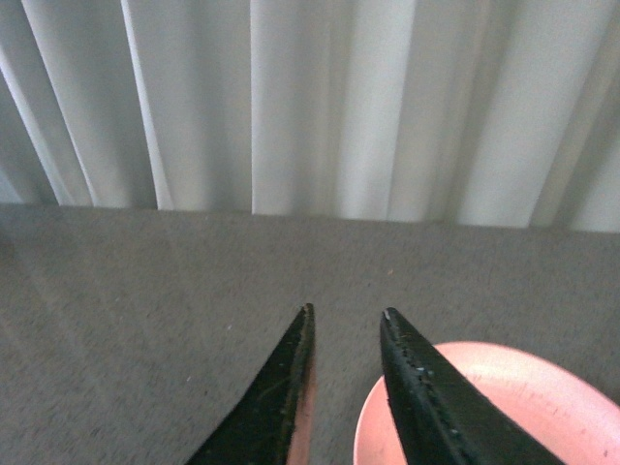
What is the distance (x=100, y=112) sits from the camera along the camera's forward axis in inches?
21.09

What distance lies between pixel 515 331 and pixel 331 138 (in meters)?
0.340

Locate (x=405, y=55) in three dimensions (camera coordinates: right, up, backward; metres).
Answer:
(0.112, 0.213, -0.449)

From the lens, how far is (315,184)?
598mm

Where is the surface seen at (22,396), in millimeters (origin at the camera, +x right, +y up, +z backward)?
(-259, -143, -346)

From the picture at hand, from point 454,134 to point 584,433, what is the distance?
37.1cm

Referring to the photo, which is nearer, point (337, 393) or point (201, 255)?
point (337, 393)

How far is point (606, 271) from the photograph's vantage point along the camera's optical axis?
0.496m

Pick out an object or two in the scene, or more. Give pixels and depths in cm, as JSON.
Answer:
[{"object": "white curtain", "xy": [311, 96], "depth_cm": 51.0}]

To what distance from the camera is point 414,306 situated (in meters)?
0.442

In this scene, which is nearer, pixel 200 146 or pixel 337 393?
pixel 337 393

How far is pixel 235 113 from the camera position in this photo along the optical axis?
21.27 inches

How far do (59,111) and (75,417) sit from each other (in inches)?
16.46

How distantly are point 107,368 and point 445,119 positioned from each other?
1.609 ft

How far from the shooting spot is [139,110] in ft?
1.817

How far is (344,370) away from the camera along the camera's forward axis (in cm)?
36.9

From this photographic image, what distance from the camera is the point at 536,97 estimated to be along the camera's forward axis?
477 millimetres

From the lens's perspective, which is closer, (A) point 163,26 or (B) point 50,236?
(A) point 163,26
